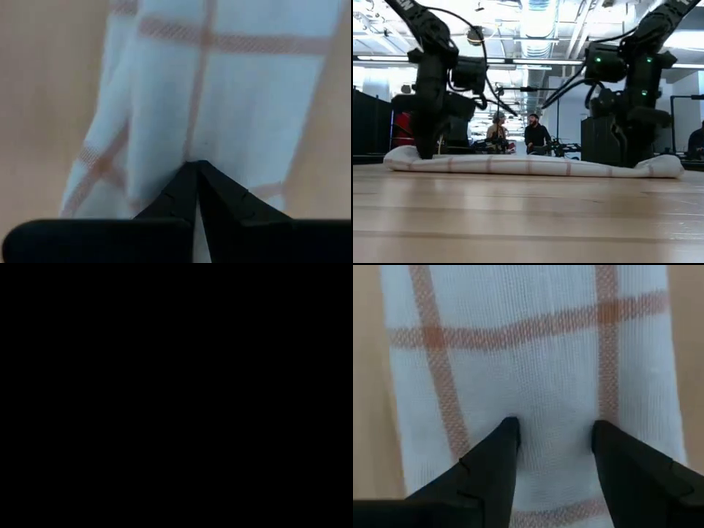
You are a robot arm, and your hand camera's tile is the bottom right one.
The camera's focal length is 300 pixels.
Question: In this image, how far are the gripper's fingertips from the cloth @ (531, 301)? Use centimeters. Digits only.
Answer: 4.9

